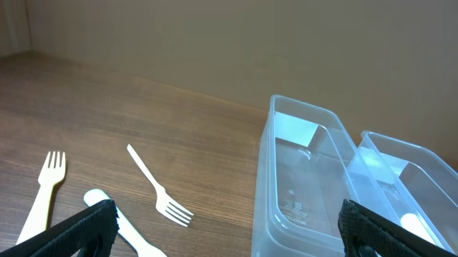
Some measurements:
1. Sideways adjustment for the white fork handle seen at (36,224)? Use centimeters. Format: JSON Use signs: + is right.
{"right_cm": -19.4}
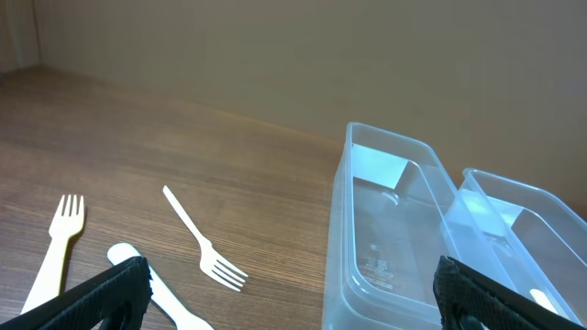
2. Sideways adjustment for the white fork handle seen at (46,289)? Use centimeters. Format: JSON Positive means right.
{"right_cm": -19.3}
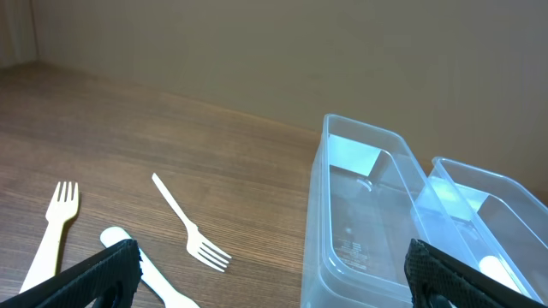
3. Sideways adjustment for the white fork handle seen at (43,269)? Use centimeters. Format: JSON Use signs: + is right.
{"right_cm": -19.4}
